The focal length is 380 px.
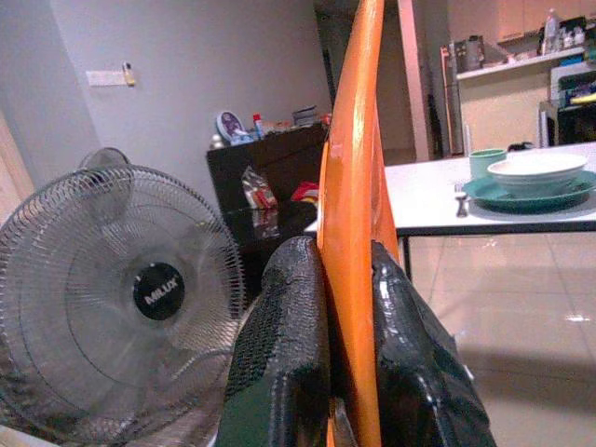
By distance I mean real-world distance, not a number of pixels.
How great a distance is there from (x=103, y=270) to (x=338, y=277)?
0.610 m

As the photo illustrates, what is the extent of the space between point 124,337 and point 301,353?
0.630m

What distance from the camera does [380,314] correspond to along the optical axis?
64 millimetres

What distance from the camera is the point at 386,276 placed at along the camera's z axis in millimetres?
69

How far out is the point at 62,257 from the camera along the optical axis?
561mm

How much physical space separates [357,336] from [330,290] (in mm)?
13

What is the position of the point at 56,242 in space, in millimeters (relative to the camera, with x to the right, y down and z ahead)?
(-359, 30, 559)

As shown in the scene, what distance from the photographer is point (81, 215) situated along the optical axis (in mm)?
579

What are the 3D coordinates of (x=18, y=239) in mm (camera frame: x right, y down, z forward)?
(-396, 25, 532)

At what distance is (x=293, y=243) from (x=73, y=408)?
614mm

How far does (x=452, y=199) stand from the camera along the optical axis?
31.84 inches

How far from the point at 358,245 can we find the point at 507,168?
79.0 centimetres

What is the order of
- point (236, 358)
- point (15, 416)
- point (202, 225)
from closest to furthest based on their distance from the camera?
1. point (236, 358)
2. point (15, 416)
3. point (202, 225)

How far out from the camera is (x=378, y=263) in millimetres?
72

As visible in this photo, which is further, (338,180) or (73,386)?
(73,386)

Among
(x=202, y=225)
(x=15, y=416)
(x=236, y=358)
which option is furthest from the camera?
(x=202, y=225)

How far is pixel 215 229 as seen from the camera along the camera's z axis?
0.717m

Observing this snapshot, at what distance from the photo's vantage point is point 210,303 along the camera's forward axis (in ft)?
2.349

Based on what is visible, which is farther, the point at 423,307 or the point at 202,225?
the point at 202,225

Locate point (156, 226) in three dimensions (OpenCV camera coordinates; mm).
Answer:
(-243, 8, 645)

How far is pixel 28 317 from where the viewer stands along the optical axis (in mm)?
523

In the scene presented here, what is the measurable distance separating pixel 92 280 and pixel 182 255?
0.148 m
